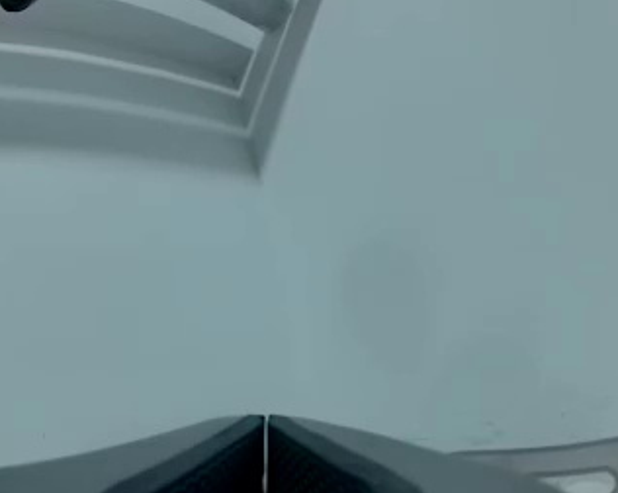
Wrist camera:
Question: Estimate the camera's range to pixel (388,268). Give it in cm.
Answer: 53.8

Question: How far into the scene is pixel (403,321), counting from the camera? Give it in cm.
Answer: 51.0

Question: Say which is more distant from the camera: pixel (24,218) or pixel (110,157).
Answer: pixel (110,157)

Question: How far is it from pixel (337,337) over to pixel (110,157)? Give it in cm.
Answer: 63.4

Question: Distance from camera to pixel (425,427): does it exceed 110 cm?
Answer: Nope.

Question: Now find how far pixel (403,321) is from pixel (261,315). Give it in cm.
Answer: 32.3

